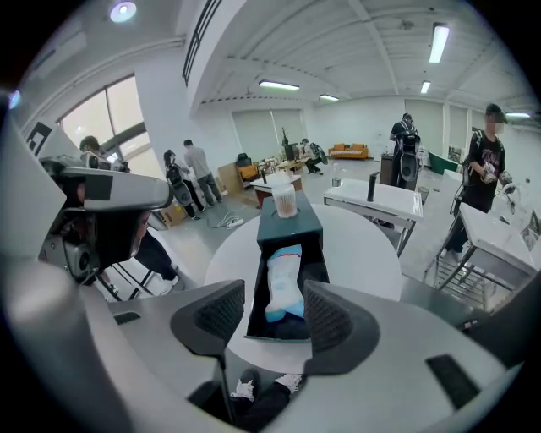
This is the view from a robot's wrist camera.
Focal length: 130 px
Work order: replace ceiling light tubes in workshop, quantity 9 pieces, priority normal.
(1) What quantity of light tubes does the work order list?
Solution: 9 pieces
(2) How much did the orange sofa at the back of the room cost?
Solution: I can't tell what the sofa cost from a photo.
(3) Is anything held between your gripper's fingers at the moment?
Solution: No, the dark fingers look open and don't appear to be gripping anything.
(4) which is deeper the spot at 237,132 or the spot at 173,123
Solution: the spot at 237,132
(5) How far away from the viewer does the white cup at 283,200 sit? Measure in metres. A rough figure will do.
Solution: 0.3 m
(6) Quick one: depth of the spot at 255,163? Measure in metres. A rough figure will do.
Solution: 4.6 m
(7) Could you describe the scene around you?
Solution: I'm in a large, bright room with white walls and ceiling lights, where several people are standing or working around tables. In front of me is a round white table with a dark open box on it, and a blue and white packet lies inside the box. An orange sofa stands against the far wall.
